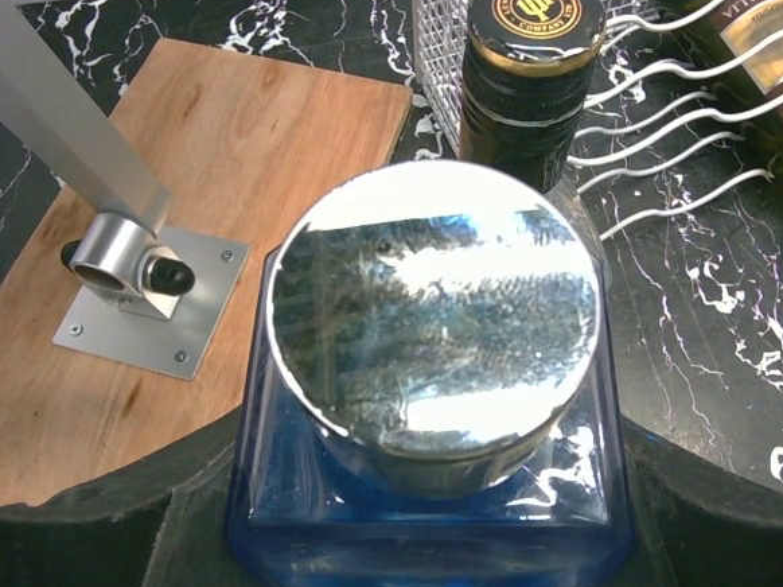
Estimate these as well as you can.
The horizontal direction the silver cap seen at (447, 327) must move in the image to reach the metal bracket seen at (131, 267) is left.
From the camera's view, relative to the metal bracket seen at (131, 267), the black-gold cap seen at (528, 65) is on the right.
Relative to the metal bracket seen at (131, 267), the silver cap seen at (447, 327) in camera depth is closer.
